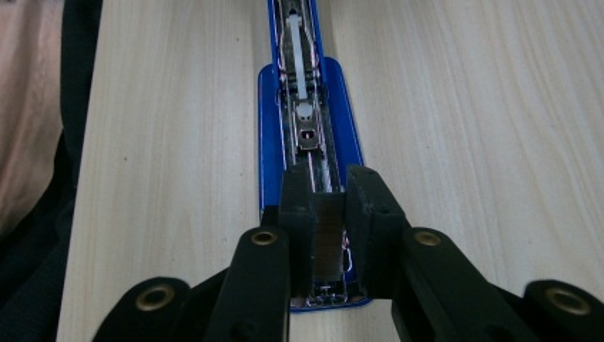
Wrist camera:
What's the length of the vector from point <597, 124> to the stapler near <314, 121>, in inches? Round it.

Looks like 6 in.

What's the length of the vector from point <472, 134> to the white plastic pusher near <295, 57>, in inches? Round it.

Looks like 4 in.

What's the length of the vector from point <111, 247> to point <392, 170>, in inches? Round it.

Looks like 6 in.

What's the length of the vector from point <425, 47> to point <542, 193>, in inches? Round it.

Looks like 4 in.

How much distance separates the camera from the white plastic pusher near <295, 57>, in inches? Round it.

Roughly 6 in.

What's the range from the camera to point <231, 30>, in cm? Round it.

Approximately 20 cm.

